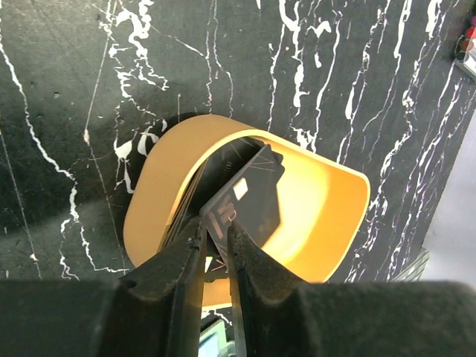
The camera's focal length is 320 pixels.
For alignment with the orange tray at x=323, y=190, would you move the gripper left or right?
right

